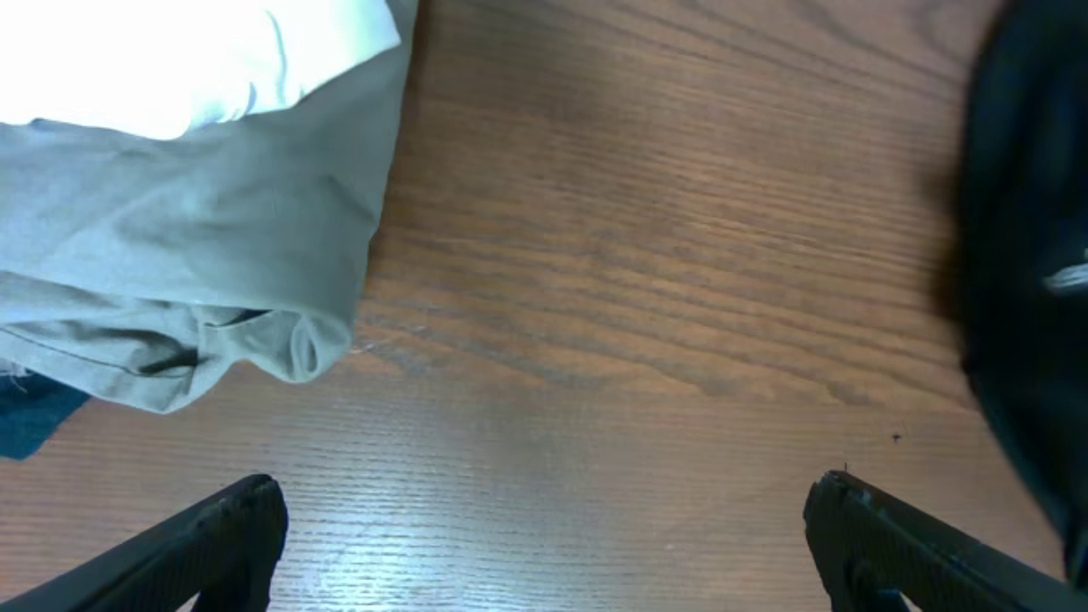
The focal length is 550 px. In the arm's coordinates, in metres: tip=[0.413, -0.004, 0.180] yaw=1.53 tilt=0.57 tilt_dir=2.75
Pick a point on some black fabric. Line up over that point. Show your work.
Black fabric: pixel (1022, 209)
Going straight down, the gripper lands at: (464, 402)
Offset right in the image ≈ 0.326 m
Offset up in the image ≈ 0.114 m
Image right, in the arm's axes = (cos(yaw), sin(yaw)) = (cos(1.53), sin(1.53)) = (0.041, 0.999)
Image up, in the arm's axes = (-sin(yaw), cos(yaw)) = (-0.999, 0.041)
Move = offset right × image right + offset up × image up = 0.326 × (0.041, 0.999) + 0.114 × (-0.999, 0.041) = (-0.101, 0.330) m
Goal = tip + move = (0.413, -0.004) + (-0.101, 0.330) = (0.312, 0.326) m
Length of the move = √((-0.101)² + 0.330²) = 0.345 m
Lined up already (within 0.02 m)? 0.345 ≥ 0.02, so no
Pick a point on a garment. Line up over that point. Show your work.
Garment: pixel (182, 243)
Going straight down, the gripper lands at: (464, 402)
Offset right in the image ≈ -0.095 m
Offset up in the image ≈ 0.057 m
Image right, in the arm's axes = (cos(yaw), sin(yaw)) = (cos(1.53), sin(1.53)) = (0.041, 0.999)
Image up, in the arm's axes = (-sin(yaw), cos(yaw)) = (-0.999, 0.041)
Move = offset right × image right + offset up × image up = -0.095 × (0.041, 0.999) + 0.057 × (-0.999, 0.041) = (-0.061, -0.093) m
Goal = tip + move = (0.413, -0.004) + (-0.061, -0.093) = (0.352, -0.097) m
Length of the move = √((-0.061)² + (-0.093)²) = 0.111 m
Lined up already (within 0.02 m)? 0.111 ≥ 0.02, so no
